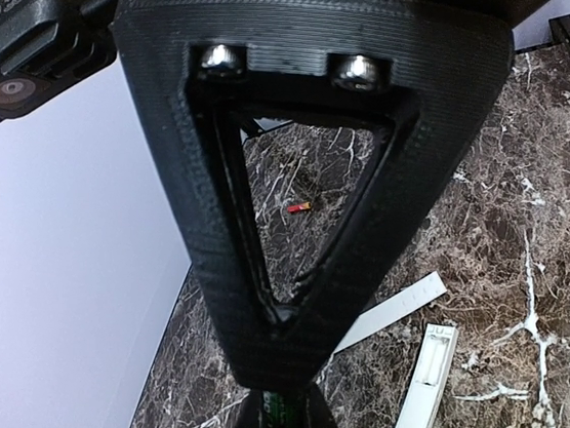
depth reading for the point at x=320, y=184 (inches): 22.5
the point at x=106, y=391 observed depth (inches): 21.1
excess range of the point at x=201, y=362 relative to the point at x=231, y=249 (inches): 17.8
the point at x=110, y=108 ↔ the point at x=320, y=184 distance (inches): 17.3
the point at x=449, y=230 ↔ the point at x=201, y=362 distance (inches): 16.1
